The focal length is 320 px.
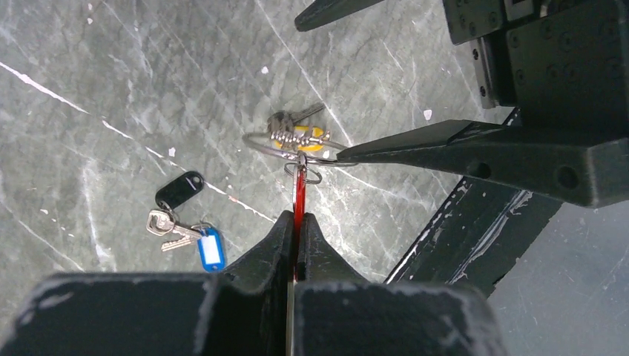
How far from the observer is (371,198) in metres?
0.325

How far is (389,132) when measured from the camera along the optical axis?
1.019ft

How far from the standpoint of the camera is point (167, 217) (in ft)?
0.984

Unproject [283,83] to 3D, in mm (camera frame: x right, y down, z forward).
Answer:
(-27, -87, 288)

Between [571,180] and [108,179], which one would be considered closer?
[571,180]

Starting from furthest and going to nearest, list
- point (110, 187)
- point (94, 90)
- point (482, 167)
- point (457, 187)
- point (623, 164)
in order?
point (457, 187), point (110, 187), point (94, 90), point (482, 167), point (623, 164)

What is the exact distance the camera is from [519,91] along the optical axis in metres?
0.133

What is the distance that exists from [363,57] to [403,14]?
0.169ft

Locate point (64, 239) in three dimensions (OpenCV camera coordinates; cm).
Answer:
(-23.4, 5.6, 29.7)

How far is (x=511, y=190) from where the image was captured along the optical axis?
13.39 inches

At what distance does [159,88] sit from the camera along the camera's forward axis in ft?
0.907

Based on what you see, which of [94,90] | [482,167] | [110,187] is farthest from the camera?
[110,187]

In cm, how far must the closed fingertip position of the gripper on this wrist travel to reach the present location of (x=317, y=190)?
16.7

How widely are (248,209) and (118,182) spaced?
0.120 meters

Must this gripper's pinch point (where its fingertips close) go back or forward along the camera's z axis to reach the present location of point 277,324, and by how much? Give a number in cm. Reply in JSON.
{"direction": "back", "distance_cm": 9.0}

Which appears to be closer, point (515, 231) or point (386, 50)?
point (386, 50)

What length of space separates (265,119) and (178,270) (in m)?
0.173

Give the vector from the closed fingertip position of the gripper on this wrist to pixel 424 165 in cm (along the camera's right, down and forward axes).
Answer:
(5.8, -2.5, 0.2)

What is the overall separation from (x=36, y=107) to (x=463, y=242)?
0.426 m

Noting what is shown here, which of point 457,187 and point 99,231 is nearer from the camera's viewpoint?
point 99,231

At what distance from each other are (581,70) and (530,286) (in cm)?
35.7

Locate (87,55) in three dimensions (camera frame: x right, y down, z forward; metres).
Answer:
(-0.188, -0.104, 0.264)

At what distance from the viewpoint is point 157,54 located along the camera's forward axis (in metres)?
0.270

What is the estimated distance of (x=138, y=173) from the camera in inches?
11.47

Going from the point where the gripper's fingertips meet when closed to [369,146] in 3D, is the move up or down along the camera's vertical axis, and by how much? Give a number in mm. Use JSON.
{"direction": "up", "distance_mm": 36}

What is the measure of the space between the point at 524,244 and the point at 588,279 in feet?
0.356

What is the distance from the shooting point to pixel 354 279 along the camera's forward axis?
0.249 ft
